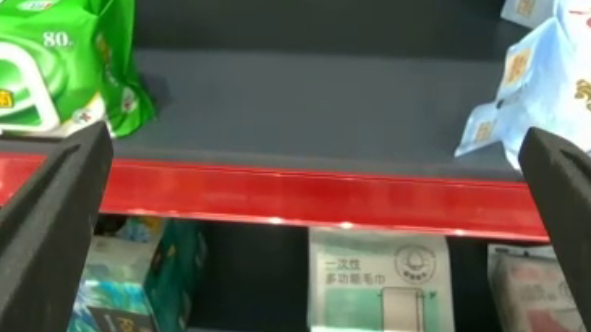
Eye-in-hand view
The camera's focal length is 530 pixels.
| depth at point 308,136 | 37.8cm. |
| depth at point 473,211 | 35.6cm. |
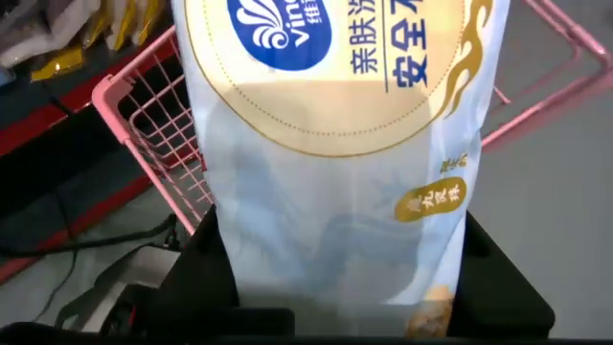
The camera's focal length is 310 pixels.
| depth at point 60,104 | 62.2cm. |
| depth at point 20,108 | 60.9cm. |
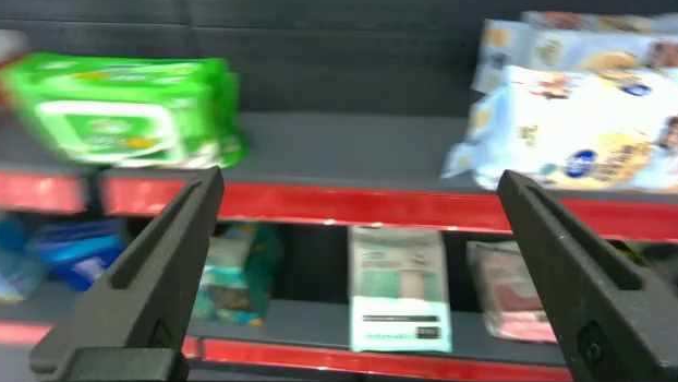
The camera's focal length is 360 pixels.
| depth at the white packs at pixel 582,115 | 29.2cm. |
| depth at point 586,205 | 34.7cm. |
